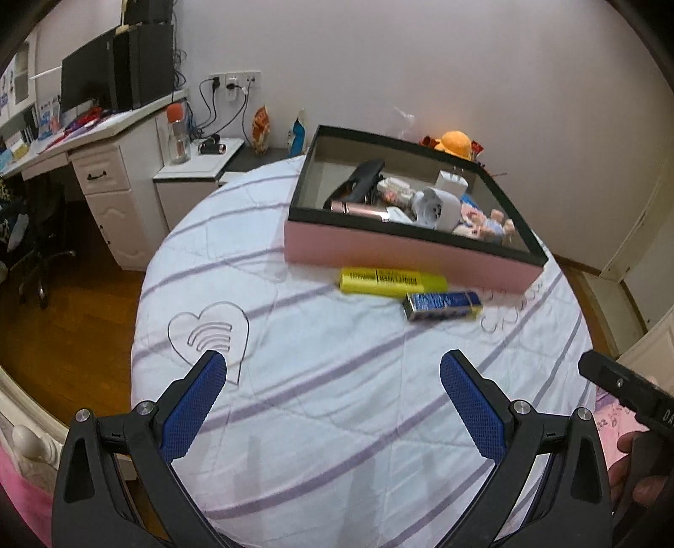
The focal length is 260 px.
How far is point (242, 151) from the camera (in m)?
1.057
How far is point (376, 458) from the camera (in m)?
0.135
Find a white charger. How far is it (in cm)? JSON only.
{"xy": [452, 182], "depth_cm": 30.0}
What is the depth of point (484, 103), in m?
0.877
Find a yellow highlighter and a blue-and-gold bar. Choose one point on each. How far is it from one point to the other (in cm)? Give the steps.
Yellow highlighter: pixel (392, 281), depth ≈ 22.2 cm
Blue-and-gold bar: pixel (442, 304), depth ≈ 21.3 cm
Offset across the image ≈ 4.9 cm
Depth offset = 22.2 − 21.3 = 0.9 cm
Straight-line distance = √(offset across the image² + depth offset²) = √(4.9² + 0.9²) = 5.0 cm
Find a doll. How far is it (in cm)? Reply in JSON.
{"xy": [485, 224], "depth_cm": 24.8}
